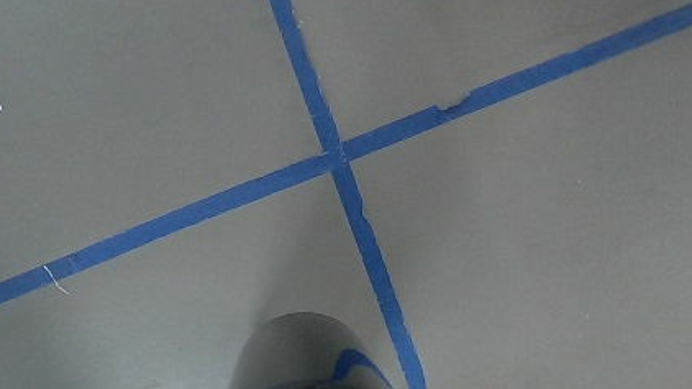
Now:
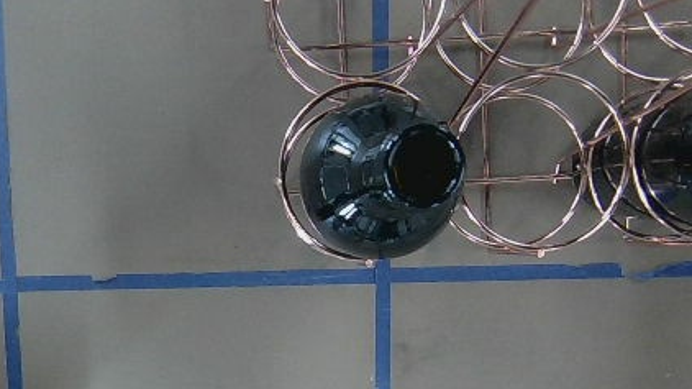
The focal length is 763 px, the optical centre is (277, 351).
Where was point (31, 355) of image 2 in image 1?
[391, 237]
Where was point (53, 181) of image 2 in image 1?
[352, 0]
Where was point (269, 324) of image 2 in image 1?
[689, 83]
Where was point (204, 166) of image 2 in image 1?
out of view
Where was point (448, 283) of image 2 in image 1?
out of view
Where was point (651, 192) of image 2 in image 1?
out of view
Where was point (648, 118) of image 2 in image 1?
out of view
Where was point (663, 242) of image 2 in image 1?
out of view
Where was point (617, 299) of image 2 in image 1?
out of view
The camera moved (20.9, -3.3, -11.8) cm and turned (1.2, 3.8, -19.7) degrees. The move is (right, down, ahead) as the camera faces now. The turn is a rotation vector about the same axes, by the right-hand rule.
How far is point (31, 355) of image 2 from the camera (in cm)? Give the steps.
In image 1: (391, 237)
Lens distortion: small
With the camera's turn undone = (391, 237) rotated by (-1.2, -3.8, 19.7) degrees = (369, 290)
Parallax in x = 369 - 31 = 338 px
Pixels from centre = 369 - 277 = 92 px
Depth = (focal length * move right - pixels from centre * move ahead) / parallax = (763 * 20.9 - 92 * (-11.8)) / 338 = (15946.7 - (-1085.6)) / 338 = 17032.3 / 338 = 50.4 cm
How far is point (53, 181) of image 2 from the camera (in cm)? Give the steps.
In image 1: (352, 0)
Lens distortion: small
With the camera's turn undone = (352, 0) rotated by (-1.2, -3.8, 19.7) degrees = (411, 58)
Parallax in x = 411 - 53 = 358 px
Pixels from centre = 411 - 277 = 134 px
Depth = (focal length * move right - pixels from centre * move ahead) / parallax = (763 * 20.9 - 134 * (-11.8)) / 358 = (15946.7 - (-1581.2)) / 358 = 17527.9 / 358 = 49.0 cm
